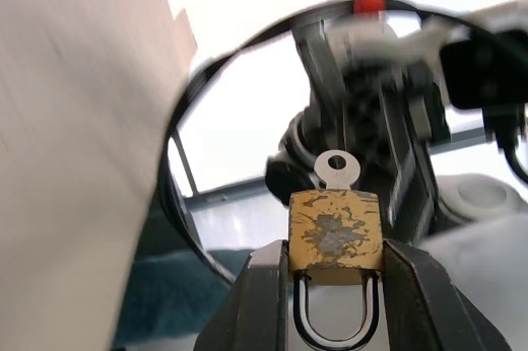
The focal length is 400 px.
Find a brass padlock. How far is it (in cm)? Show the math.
Pixel: (335, 224)
Endpoints: (290, 255), (382, 250)
Size in the image = √((382 - 290)² + (255 - 250)²) = 92 px
Real size ≈ 2.3 cm
Depth = focal length × real size / size in the image = 400 × 2.3 / 92 = 10.0 cm
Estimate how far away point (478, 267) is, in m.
0.239
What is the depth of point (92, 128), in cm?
23.8
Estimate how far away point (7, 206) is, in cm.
15.4
